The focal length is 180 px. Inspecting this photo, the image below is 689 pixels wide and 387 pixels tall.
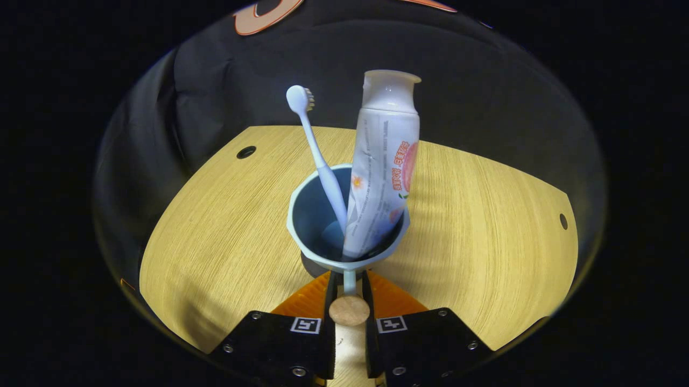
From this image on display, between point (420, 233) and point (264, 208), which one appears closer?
point (420, 233)

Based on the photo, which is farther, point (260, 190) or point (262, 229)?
point (260, 190)

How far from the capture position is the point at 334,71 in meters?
0.25

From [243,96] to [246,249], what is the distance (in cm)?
44.0

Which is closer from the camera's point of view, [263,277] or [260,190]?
[263,277]

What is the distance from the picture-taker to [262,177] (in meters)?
0.31

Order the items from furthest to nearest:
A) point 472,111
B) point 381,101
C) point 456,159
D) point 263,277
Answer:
point 456,159
point 472,111
point 263,277
point 381,101

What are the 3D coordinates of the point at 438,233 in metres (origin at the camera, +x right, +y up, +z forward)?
(0.129, -0.056, 0.213)

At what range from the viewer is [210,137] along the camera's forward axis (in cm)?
45.4

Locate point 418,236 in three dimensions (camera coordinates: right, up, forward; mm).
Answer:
(98, -58, 214)

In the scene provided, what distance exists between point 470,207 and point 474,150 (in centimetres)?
18.0

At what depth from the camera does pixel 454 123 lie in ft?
0.87

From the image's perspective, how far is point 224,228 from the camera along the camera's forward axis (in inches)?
9.28

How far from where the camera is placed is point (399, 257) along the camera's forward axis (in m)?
0.20

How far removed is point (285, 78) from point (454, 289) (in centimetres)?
52.8

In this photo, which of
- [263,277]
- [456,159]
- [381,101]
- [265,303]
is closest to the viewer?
[381,101]

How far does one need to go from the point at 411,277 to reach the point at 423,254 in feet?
0.12

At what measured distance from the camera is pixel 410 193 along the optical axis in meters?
0.26

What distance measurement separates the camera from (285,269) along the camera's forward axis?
0.637ft

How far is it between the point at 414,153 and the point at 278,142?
1.259ft

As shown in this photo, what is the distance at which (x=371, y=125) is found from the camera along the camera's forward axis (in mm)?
75

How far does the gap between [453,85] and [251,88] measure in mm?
456

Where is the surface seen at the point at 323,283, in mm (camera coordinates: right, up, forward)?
(-18, -74, 116)
